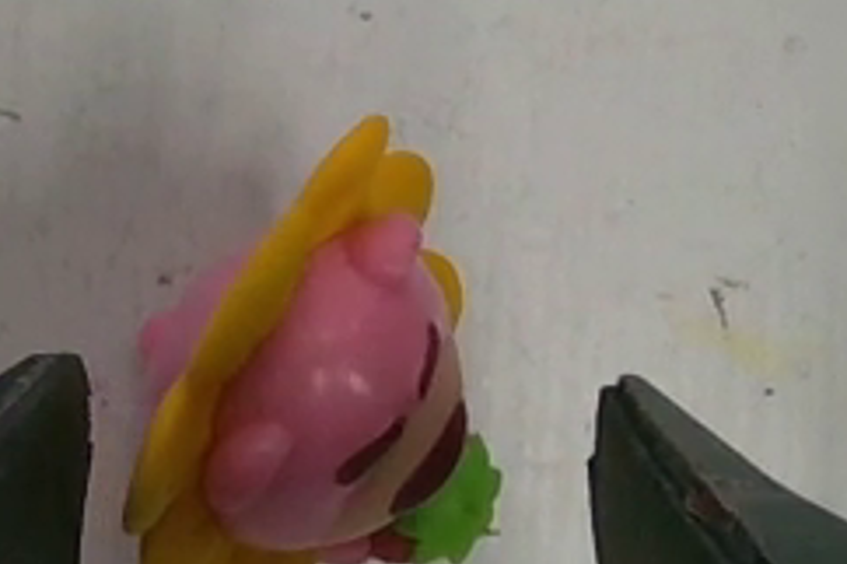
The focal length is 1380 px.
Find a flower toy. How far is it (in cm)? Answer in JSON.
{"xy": [306, 439], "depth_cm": 13.6}
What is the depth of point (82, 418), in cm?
15.1
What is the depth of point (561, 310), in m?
0.211
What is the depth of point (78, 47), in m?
0.183
